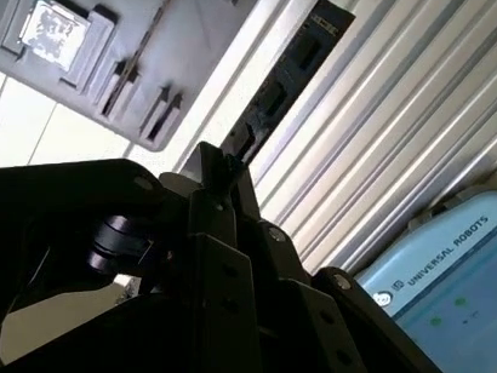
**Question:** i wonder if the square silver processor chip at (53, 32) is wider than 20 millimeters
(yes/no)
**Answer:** Yes.

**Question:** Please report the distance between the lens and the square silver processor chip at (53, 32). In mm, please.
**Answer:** 309 millimeters.

